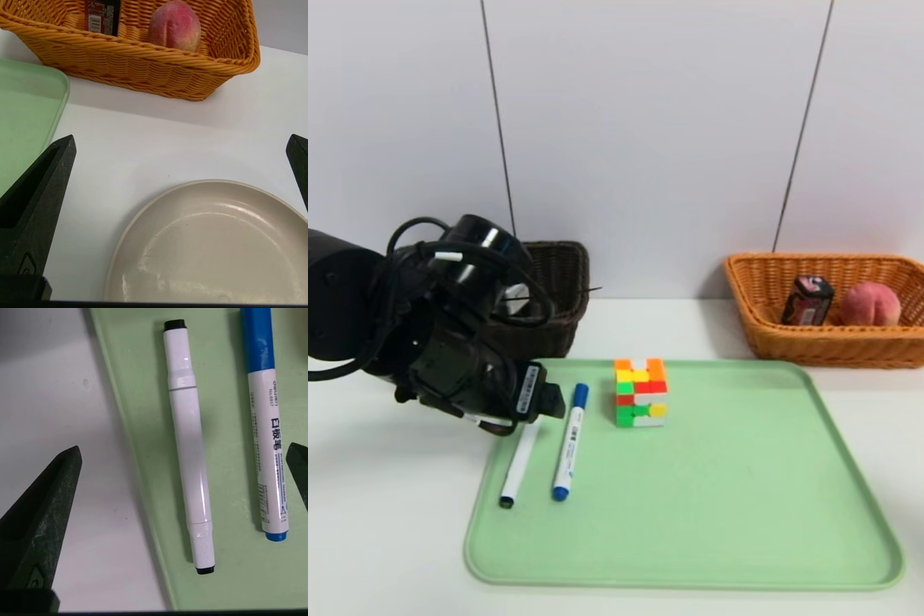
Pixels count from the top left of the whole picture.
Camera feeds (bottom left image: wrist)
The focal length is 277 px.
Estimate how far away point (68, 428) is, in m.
0.170
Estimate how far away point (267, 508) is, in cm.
17.3
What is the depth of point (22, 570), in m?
0.067
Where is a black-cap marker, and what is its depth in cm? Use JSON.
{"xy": [189, 479], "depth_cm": 16.6}
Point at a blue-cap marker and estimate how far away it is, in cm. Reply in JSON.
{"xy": [268, 449], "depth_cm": 16.4}
